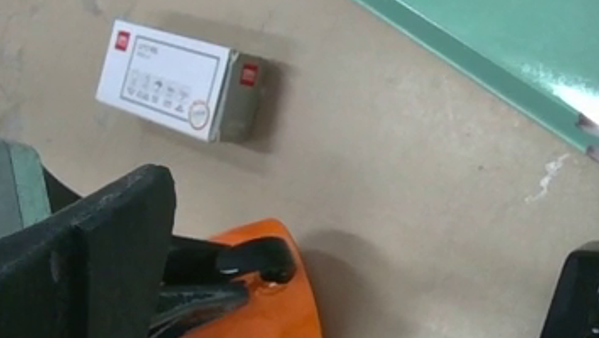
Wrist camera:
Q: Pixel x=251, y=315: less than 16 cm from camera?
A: No
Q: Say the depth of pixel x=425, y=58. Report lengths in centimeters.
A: Approximately 38 cm
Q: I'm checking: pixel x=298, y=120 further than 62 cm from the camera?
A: No
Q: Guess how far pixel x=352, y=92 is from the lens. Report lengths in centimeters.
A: Approximately 41 cm
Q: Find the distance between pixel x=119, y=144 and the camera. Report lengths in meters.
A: Approximately 0.53 m
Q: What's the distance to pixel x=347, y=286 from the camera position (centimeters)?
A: Approximately 40 cm
